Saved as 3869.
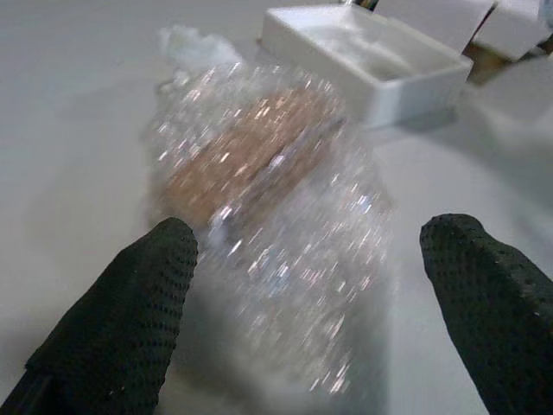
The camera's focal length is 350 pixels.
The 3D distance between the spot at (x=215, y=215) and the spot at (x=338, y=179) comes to 6 cm.
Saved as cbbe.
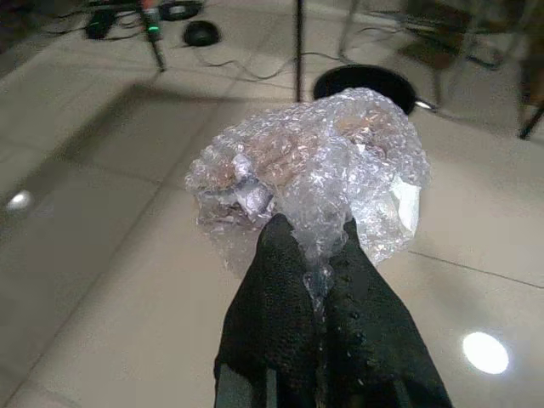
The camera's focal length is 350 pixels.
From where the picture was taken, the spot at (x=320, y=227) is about 8 cm away.
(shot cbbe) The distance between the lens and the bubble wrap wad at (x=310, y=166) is 10 cm.
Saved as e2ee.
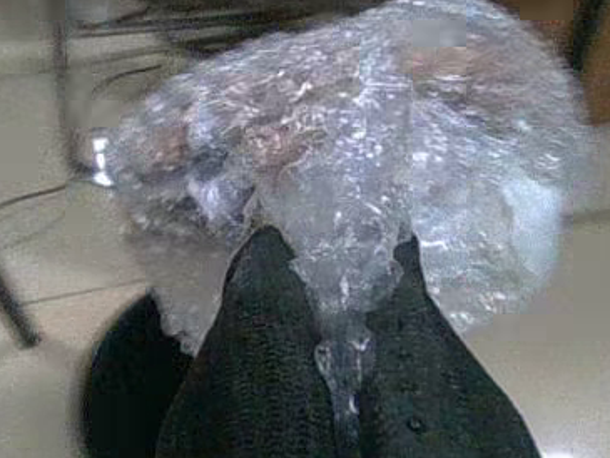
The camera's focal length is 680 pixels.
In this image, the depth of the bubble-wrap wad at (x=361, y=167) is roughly 9 cm.
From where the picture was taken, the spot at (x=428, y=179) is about 11 cm away.
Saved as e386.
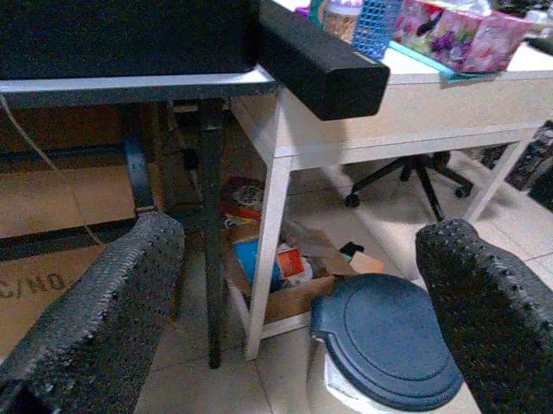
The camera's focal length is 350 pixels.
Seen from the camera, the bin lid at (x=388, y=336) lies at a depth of 62 cm.
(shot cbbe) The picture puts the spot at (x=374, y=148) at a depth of 12 cm.
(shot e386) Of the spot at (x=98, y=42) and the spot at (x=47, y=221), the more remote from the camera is the spot at (x=47, y=221).
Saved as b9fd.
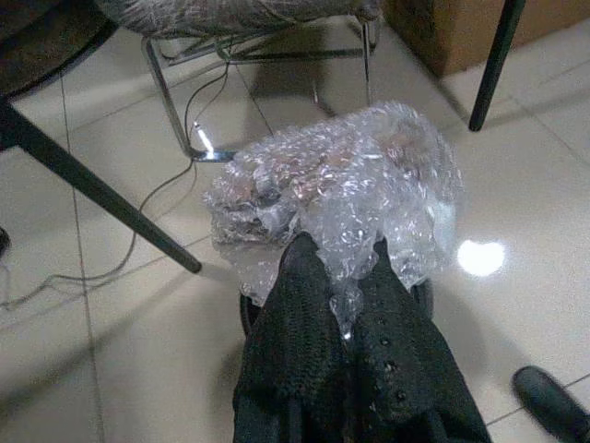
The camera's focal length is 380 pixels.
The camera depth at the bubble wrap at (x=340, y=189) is 10 cm.
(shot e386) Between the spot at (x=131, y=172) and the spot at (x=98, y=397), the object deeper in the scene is the spot at (x=131, y=172).
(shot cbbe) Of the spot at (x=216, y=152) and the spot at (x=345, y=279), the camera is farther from the spot at (x=216, y=152).
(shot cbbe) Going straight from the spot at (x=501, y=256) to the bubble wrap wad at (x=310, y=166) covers 91 cm.
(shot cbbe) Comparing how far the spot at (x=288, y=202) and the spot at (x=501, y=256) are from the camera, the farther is the spot at (x=501, y=256).
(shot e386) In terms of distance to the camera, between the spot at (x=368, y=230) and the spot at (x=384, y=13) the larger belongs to the spot at (x=368, y=230).
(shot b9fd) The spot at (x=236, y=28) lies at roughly 57 cm from the camera.
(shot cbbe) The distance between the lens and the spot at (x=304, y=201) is 9 cm.
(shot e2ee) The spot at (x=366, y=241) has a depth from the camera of 8 cm.
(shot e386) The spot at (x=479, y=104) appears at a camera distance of 59 cm.
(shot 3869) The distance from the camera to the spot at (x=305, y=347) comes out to 13 cm.
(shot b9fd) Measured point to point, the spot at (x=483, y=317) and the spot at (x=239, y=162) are 66 cm apart.
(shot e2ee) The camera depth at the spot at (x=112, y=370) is 60 cm.
